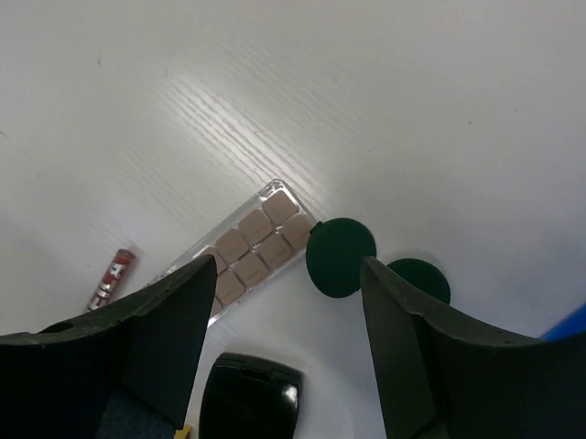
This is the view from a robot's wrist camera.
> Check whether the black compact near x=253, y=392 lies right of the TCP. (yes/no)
no
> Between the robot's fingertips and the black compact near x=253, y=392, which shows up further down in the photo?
the black compact near x=253, y=392
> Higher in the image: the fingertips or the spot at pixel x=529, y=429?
the fingertips
